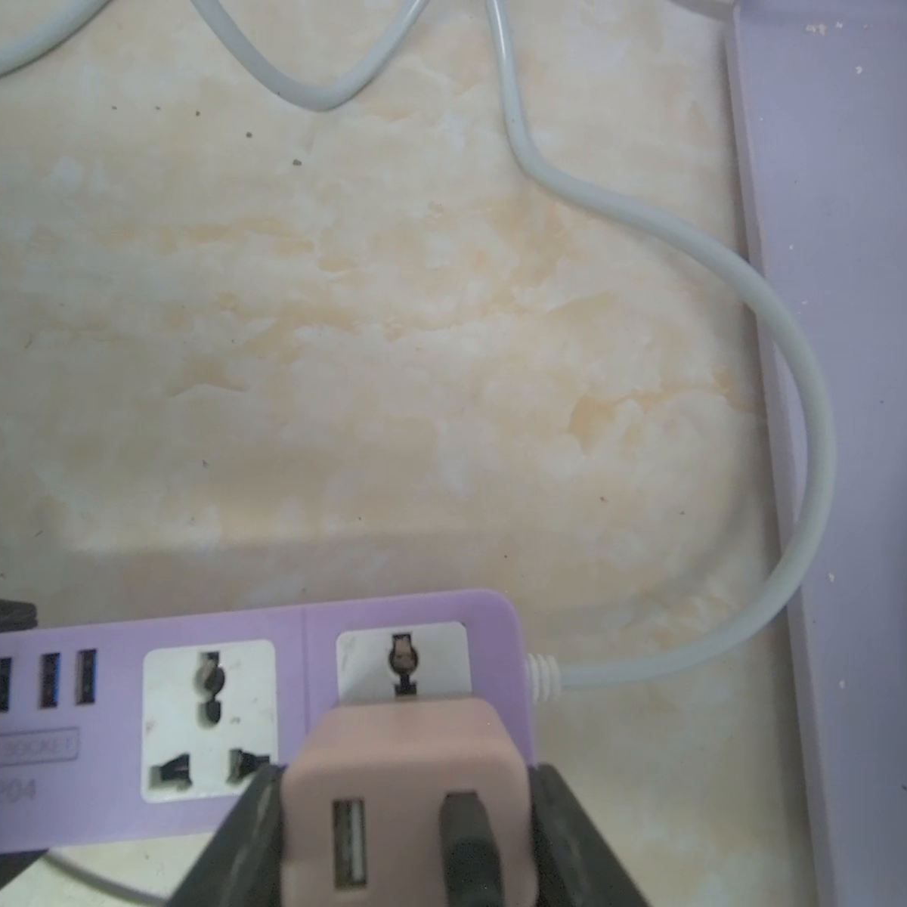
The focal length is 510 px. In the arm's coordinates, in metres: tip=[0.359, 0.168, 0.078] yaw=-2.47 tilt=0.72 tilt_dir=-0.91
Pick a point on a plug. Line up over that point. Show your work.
Plug: at (391, 772)
Where the gripper would land: (409, 757)
Error right in the picture ≈ -0.002 m
Error up in the picture ≈ 0.002 m
Picture right, in the arm's axes = (cos(yaw), sin(yaw)) = (cos(-2.47), sin(-2.47)) = (-0.783, -0.622)
Picture up, in the arm's axes = (-sin(yaw), cos(yaw)) = (0.622, -0.783)
Move = error right × picture right + error up × picture up = -0.002 × (-0.783, -0.622) + 0.002 × (0.622, -0.783) = (0.003, 0.000) m
Goal = tip + move = (0.359, 0.168) + (0.003, 0.000) = (0.362, 0.168) m
Distance to move = √(0.003² + 0.000²) = 0.003 m
Lined up before moving (within 0.02 m)? 0.003 < 0.02, so yes
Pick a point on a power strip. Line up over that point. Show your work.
Power strip: at (134, 716)
Where the gripper would land: (409, 757)
Error right in the picture ≈ -0.064 m
Error up in the picture ≈ 0.001 m
Picture right, in the arm's axes = (cos(yaw), sin(yaw)) = (cos(-2.47), sin(-2.47)) = (-0.783, -0.622)
Picture up, in the arm's axes = (-sin(yaw), cos(yaw)) = (0.622, -0.783)
Move = error right × picture right + error up × picture up = -0.064 × (-0.783, -0.622) + 0.001 × (0.622, -0.783) = (0.051, 0.039) m
Goal = tip + move = (0.359, 0.168) + (0.051, 0.039) = (0.410, 0.207) m
Distance to move = √(0.051² + 0.039²) = 0.064 m
Lined up before moving (within 0.02 m)? 0.064 ≥ 0.02, so no
